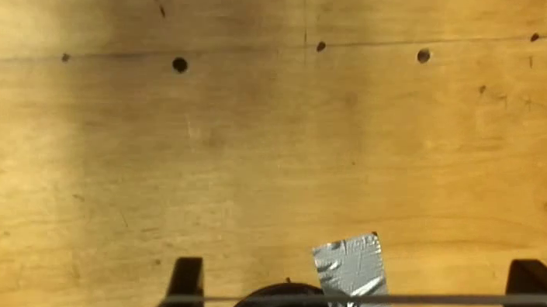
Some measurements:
Q: Estimate depth: pixel [360, 54]. Reply in plain English.
A: I'd estimate 37.7cm.
Q: How far into the scene is pixel [144, 173], counting from the camera? Reply in plain English.
A: Its depth is about 37.0cm.
Q: Depth to pixel [200, 105], please. Reply in plain English.
A: It's 36.6cm away.
Q: Need depth of pixel [286, 163] from the camera. Reply in plain English.
A: 38.5cm.
Q: Which of pixel [71, 238] and pixel [468, 291] is at the front, depth-wise? Reply in plain English.
A: Pixel [71, 238] is closer to the camera.
Q: Give me the range from the camera to pixel [459, 64]. Reply in plain English.
A: That's 39.1cm.
